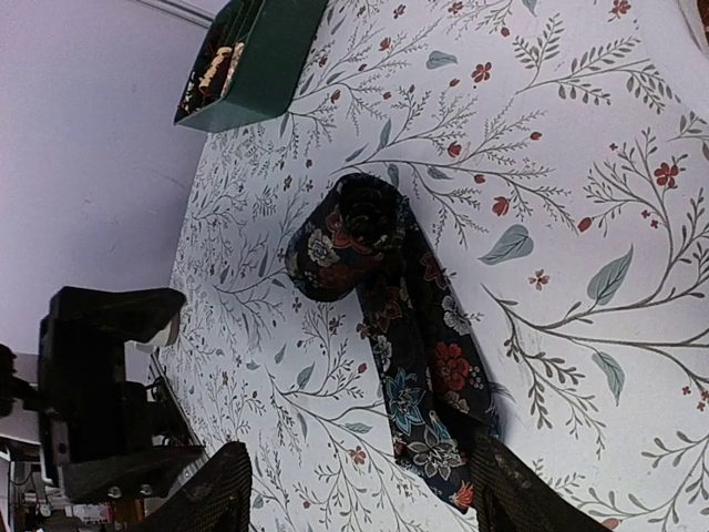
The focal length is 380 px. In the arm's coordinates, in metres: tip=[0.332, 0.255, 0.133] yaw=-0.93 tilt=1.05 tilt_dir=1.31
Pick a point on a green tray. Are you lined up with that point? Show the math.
Green tray: pixel (274, 30)
Where the gripper would land if it went straight down: (533, 408)
Offset right in the picture: about -0.190 m
Offset up in the picture: about 0.400 m
Picture right, in the arm's axes = (cos(yaw), sin(yaw)) = (cos(-0.93), sin(-0.93)) = (0.598, -0.802)
Picture up, in the arm's axes = (-sin(yaw), cos(yaw)) = (0.802, 0.598)
Move = offset right * picture right + offset up * picture up = -0.190 * (0.598, -0.802) + 0.400 * (0.802, 0.598) = (0.207, 0.392) m
New position = tip + move = (0.332, 0.255) + (0.207, 0.392) = (0.539, 0.647) m
Length of the move = sqrt(0.207^2 + 0.392^2) = 0.443 m
Lined up (within 0.02 m)? 0.443 >= 0.02, so no
